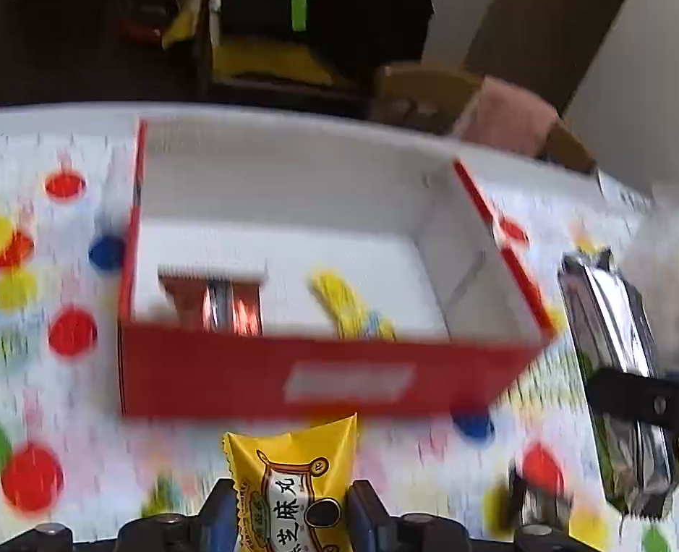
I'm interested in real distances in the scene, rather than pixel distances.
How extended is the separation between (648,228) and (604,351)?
423 millimetres

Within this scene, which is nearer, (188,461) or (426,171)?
(188,461)

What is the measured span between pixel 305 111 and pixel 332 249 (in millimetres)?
1848

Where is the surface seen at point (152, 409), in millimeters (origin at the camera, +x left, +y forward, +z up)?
(117, 318, -82)

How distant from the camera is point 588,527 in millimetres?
370

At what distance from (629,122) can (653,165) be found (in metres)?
0.132

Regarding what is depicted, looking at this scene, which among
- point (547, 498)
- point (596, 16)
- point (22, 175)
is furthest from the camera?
point (596, 16)

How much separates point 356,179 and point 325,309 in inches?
4.88

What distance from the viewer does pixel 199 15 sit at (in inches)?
73.45

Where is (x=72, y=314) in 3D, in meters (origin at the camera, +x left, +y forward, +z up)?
(0.199, 0.370, -0.024)

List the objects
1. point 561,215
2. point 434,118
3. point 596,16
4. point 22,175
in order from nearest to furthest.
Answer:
point 22,175 < point 561,215 < point 434,118 < point 596,16

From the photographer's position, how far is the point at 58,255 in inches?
15.97

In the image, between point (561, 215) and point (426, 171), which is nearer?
point (426, 171)

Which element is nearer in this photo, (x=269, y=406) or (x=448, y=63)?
(x=269, y=406)

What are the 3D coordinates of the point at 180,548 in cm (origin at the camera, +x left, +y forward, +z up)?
(3.0, 9.1, -5.1)

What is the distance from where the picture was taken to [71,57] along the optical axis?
7.012 ft

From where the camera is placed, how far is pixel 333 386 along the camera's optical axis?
0.332 m

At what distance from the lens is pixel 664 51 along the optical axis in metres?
1.015

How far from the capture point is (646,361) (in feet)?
0.665

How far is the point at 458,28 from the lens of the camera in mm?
2176

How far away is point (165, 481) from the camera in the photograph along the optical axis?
29.5 cm

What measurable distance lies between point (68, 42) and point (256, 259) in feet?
8.079

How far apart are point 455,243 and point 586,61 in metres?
2.562
